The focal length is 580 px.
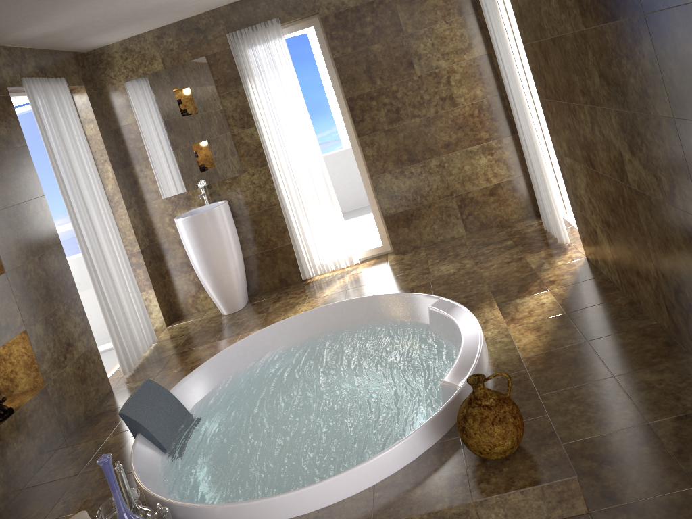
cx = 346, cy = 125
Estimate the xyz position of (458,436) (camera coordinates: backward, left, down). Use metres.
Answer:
(-2.19, -0.42, 1.17)

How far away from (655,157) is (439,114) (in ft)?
9.15

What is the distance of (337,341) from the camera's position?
3470mm

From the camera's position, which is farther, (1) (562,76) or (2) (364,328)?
(2) (364,328)

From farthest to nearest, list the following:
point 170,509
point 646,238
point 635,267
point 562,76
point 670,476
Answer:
1. point 562,76
2. point 635,267
3. point 646,238
4. point 170,509
5. point 670,476

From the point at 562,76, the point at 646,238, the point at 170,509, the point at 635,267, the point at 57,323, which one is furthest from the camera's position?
the point at 57,323

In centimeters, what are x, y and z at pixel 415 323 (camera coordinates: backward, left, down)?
(-339, -40, 115)

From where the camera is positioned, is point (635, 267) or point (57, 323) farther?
point (57, 323)

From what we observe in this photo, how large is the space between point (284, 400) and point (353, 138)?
8.31 feet

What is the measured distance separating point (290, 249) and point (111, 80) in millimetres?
2167

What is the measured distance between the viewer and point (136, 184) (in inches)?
204

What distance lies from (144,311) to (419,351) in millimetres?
2594

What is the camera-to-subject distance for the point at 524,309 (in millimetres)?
3305

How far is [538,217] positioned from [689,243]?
9.12ft

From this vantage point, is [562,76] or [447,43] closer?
[562,76]

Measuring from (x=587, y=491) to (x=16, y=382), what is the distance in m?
3.18

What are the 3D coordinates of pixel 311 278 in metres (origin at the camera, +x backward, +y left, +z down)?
(-5.17, 0.30, 1.35)

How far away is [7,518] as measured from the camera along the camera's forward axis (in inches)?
112

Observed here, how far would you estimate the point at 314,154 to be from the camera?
504 centimetres

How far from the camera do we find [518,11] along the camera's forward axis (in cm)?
353

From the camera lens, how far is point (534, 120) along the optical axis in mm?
4659

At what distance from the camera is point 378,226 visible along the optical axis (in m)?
5.16

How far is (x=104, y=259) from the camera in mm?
4363
